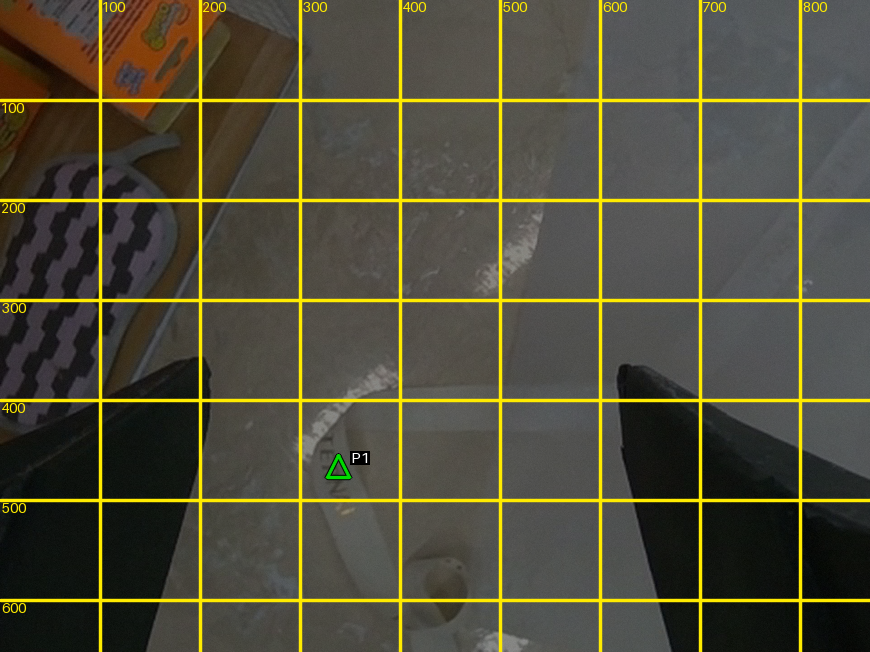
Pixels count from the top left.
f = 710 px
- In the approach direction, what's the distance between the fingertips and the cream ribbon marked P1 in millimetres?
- around 89 millimeters
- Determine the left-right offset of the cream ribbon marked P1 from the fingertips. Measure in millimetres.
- left 50 millimeters
